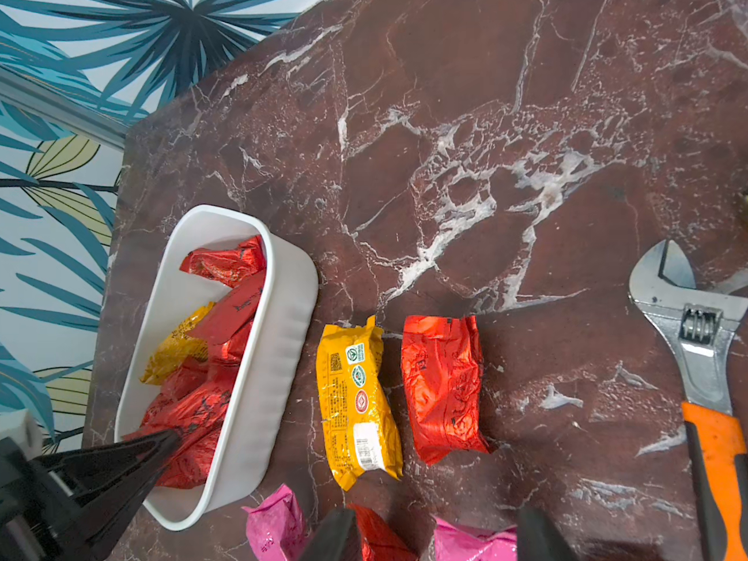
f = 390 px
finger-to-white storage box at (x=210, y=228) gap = 0.374 meters.
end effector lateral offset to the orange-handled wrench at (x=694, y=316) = 0.138 meters to the right.
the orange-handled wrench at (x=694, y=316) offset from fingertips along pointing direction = 0.121 meters.
